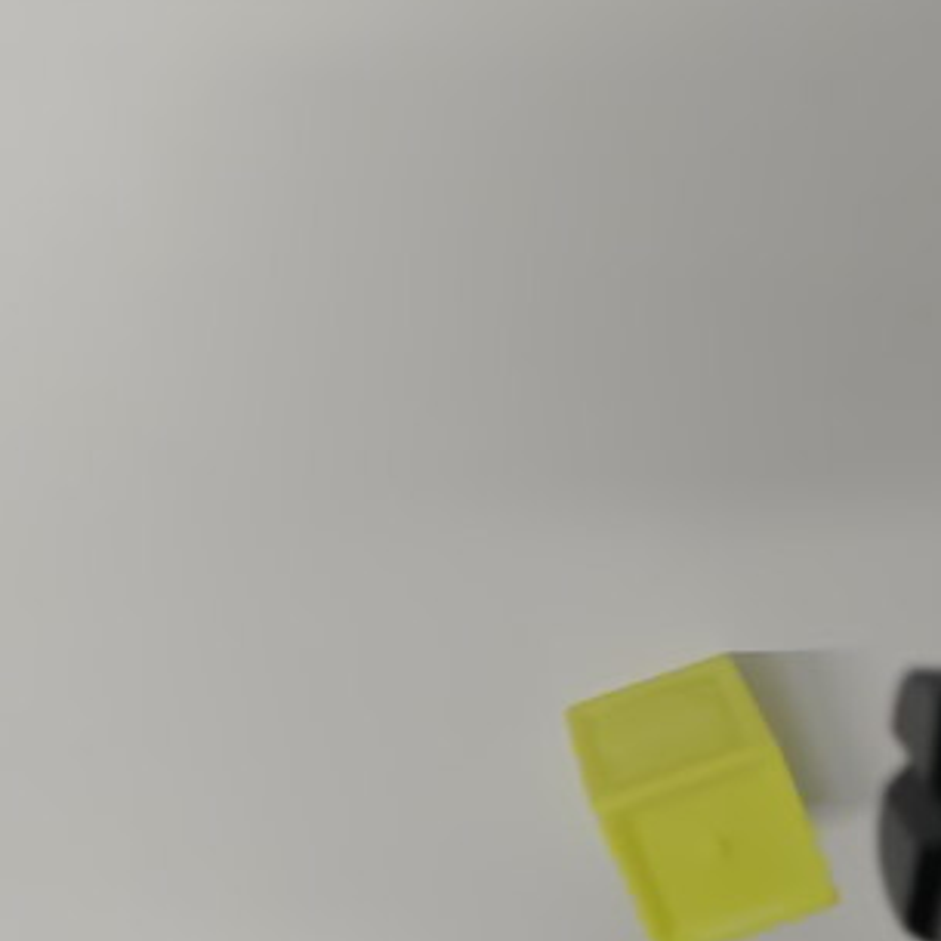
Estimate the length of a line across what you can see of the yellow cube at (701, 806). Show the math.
True size ~ 5.3 cm
Edge pixels: (609, 841), (788, 774)
Size in pixels = sqrt((788 - 609)**2 + (841 - 774)**2) = 191 px
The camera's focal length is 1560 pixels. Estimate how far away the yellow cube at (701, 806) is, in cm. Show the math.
Distance = focal length * true size / size in pixels = 1560 * 5.3 / 191 = 43.3 cm
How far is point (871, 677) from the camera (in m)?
0.481
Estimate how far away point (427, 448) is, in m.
0.472
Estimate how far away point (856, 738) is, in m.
0.486
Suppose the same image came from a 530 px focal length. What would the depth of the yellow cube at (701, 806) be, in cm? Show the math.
Distance = focal length * true size / size in pixels = 530 * 5.3 / 191 = 14.7 cm
